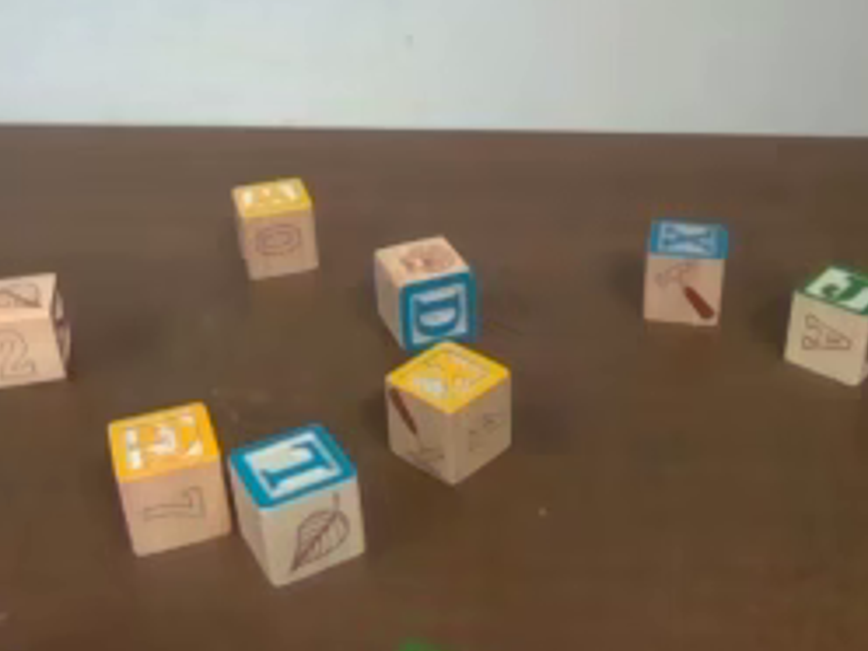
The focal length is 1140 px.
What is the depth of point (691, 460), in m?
0.38
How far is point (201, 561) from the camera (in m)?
0.34
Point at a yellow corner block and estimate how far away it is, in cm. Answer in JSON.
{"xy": [162, 442], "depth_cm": 34.5}
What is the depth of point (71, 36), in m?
0.61
